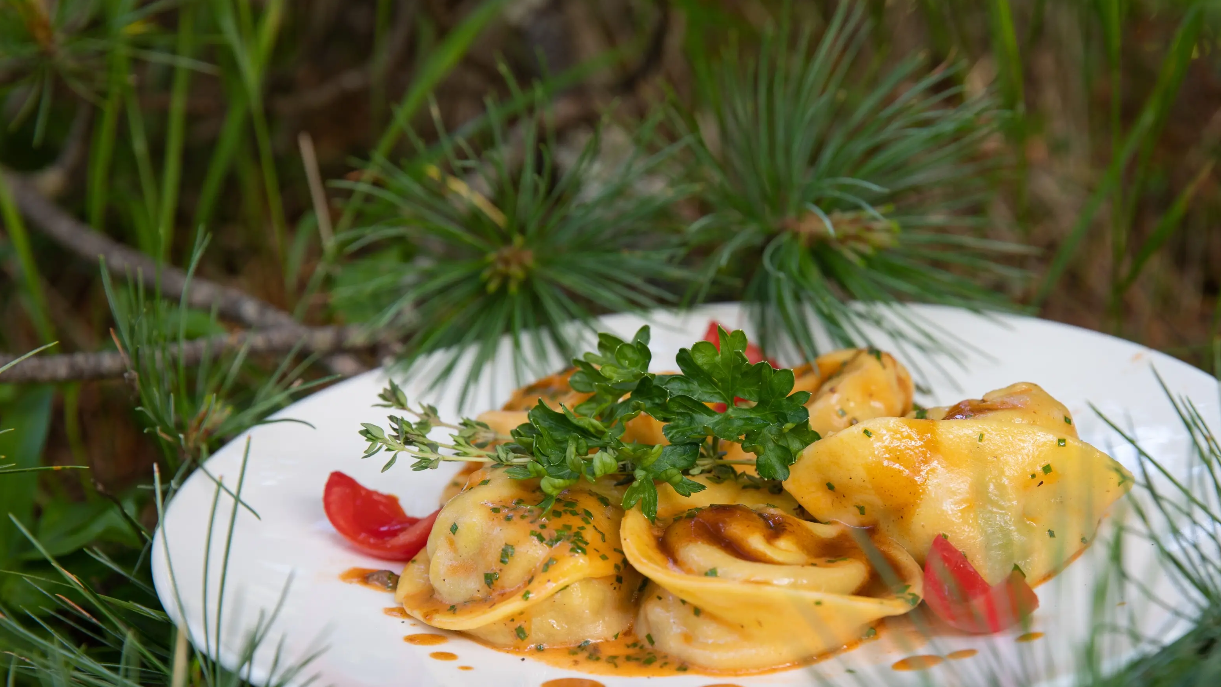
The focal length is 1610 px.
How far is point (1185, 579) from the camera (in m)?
0.337
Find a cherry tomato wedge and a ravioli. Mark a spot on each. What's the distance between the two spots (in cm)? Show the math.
Cherry tomato wedge: pixel (974, 593), depth ≈ 36.8 cm
Ravioli: pixel (968, 482), depth ≈ 39.2 cm
Gap across the image ≈ 2.5 cm
Depth gap = 39.2 − 36.8 = 2.4 cm
Distance = √(gap across the image² + depth gap²) = √(2.5² + 2.4²) = 3.5 cm
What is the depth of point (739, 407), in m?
0.390
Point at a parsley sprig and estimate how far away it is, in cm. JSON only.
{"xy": [605, 417], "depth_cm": 39.3}
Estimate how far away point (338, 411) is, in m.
0.456
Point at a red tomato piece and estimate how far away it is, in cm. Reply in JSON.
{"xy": [374, 520], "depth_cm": 41.7}
